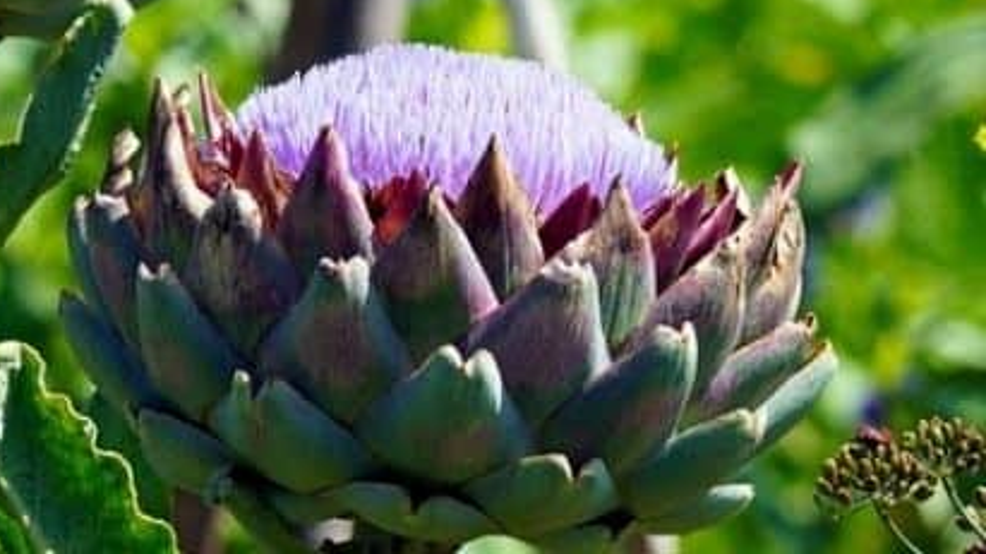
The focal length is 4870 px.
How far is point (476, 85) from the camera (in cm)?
85.9
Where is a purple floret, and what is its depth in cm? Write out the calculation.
Pixel: (459, 123)
Edge pixels: (248, 99), (670, 161)
Span in the image = √((670 - 248)² + (161 - 99)²) = 427 px
True span ≈ 7.5 cm
Depth = focal length · true span / span in the image = 4870 · 7.5 / 427 = 85.5 cm
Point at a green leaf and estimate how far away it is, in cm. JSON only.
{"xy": [20, 166], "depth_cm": 91.0}
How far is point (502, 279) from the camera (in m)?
0.817
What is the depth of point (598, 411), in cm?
81.8
